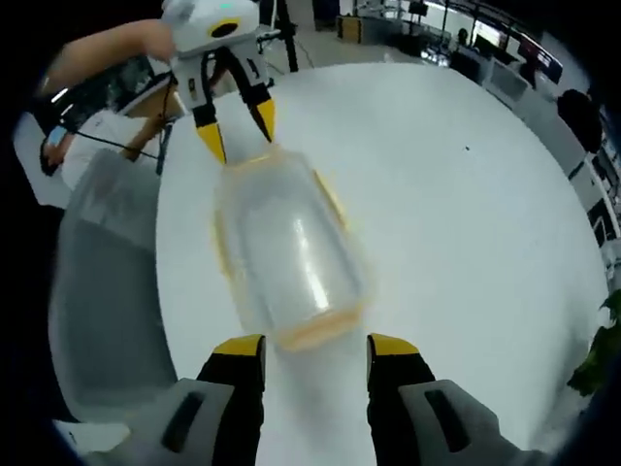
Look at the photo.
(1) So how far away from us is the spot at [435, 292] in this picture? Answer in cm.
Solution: approximately 20.5 cm
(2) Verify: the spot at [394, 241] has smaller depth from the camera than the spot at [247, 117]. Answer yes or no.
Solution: yes
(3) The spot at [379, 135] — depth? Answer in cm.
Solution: approximately 31.9 cm
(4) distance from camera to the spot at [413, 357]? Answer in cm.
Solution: approximately 7.5 cm
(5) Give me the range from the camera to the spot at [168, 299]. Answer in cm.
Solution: approximately 22.9 cm
